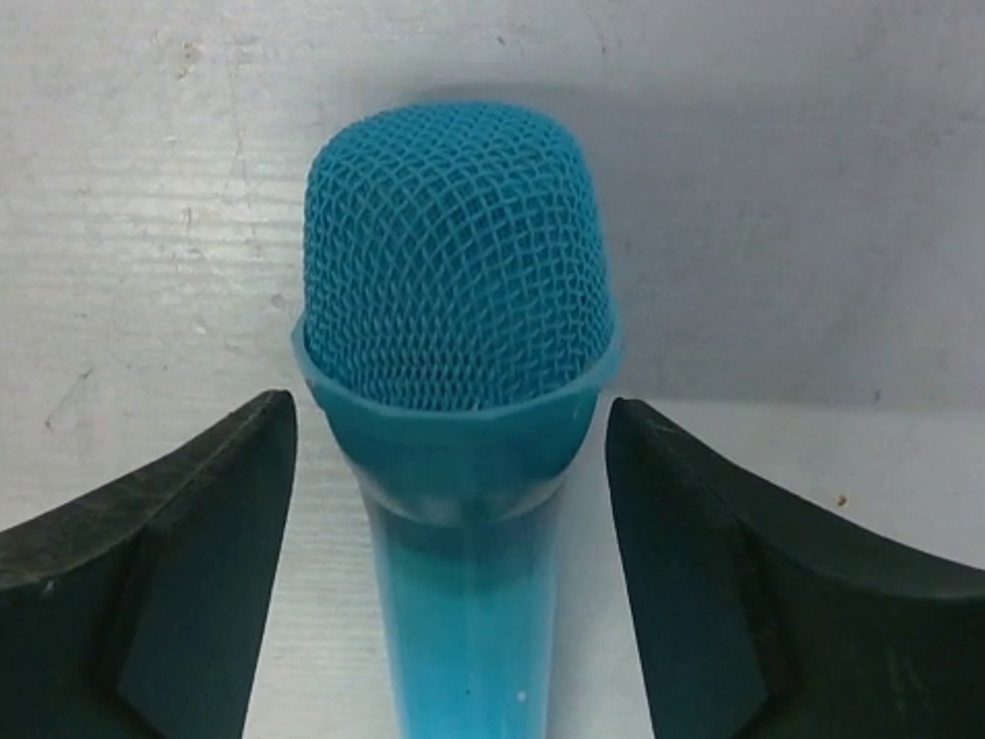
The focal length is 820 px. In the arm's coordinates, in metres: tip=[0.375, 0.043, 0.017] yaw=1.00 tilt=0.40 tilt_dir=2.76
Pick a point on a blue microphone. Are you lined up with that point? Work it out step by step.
Blue microphone: at (454, 284)
Where the gripper would land: (449, 412)
Offset right in the image ≈ 0.003 m
Offset up in the image ≈ 0.040 m
Image right, in the arm's axes = (cos(yaw), sin(yaw)) = (cos(1.00), sin(1.00)) = (0.540, 0.841)
Image up, in the arm's axes = (-sin(yaw), cos(yaw)) = (-0.841, 0.540)
Move = offset right × image right + offset up × image up = 0.003 × (0.540, 0.841) + 0.040 × (-0.841, 0.540) = (-0.032, 0.024) m
New position = tip + move = (0.375, 0.043) + (-0.032, 0.024) = (0.343, 0.067) m
Length of the move = √((-0.032)² + 0.024²) = 0.040 m
Lined up (within 0.02 m)? 0.040 ≥ 0.02, so no
